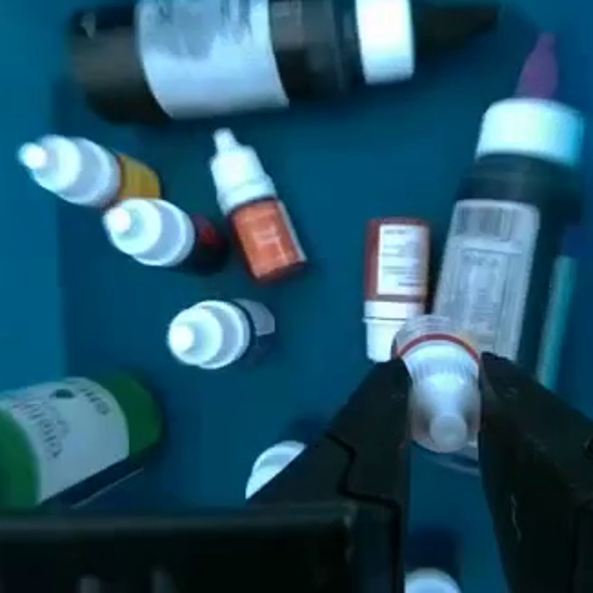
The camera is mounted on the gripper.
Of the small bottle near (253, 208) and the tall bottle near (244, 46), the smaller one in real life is the small bottle.
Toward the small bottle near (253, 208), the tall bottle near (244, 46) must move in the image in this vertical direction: down.
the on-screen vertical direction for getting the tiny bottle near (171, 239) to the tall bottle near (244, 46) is up
